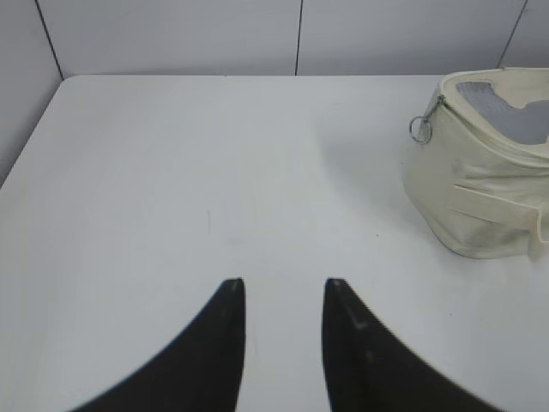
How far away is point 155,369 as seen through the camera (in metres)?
0.074

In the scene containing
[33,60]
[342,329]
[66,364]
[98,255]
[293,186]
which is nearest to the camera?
[342,329]

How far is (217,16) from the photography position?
67.9 cm

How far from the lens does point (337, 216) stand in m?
0.483

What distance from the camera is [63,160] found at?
532 millimetres

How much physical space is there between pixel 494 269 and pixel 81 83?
0.627 metres

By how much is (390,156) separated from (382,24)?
27.7cm

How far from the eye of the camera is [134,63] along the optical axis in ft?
2.349

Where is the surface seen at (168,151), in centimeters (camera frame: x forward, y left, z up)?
(55.4, 13.9, 5.3)

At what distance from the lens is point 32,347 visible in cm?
36.0

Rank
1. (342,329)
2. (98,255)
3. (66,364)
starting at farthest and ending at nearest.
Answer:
1. (98,255)
2. (66,364)
3. (342,329)

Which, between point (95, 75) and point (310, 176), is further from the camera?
point (95, 75)

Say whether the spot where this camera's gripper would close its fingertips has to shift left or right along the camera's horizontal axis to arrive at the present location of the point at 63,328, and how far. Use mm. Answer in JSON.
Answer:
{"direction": "left", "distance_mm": 187}

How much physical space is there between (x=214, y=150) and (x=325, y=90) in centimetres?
23.1

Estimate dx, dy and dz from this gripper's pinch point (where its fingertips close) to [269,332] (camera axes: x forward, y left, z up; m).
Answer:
(0.258, 0.007, -0.090)

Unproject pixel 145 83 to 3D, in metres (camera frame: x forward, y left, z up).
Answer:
(0.673, 0.205, 0.172)

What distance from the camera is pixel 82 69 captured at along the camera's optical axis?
0.714 meters

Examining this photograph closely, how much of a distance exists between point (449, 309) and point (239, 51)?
20.64 inches

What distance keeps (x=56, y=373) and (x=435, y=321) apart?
13.02 inches

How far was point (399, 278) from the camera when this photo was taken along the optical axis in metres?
0.426

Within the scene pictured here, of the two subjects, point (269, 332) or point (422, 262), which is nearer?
point (269, 332)

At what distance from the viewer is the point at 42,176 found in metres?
0.510

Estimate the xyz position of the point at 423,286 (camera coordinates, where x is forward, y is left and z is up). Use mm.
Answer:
(421, -148, -94)

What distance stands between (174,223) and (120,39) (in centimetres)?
38.4

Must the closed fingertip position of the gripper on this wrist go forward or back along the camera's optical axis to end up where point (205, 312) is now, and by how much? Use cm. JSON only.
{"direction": "back", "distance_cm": 2.4}

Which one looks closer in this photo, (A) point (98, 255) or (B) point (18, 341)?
(B) point (18, 341)

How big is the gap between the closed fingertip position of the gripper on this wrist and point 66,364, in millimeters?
308
